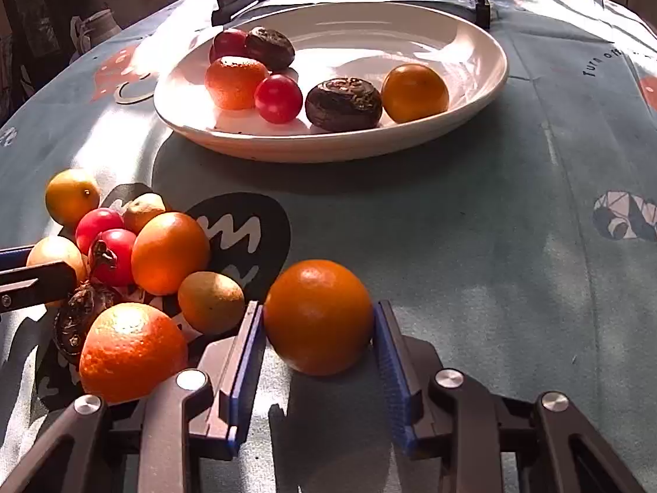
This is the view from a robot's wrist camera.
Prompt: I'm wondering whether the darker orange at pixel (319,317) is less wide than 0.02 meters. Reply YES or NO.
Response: NO

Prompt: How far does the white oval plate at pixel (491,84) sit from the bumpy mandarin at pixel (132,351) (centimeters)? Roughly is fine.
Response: 22

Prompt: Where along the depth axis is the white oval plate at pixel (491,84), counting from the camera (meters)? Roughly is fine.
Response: 0.19

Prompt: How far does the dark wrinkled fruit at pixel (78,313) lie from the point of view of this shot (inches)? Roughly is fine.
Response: 5

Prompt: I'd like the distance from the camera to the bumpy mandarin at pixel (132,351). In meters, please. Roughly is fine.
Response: 0.10

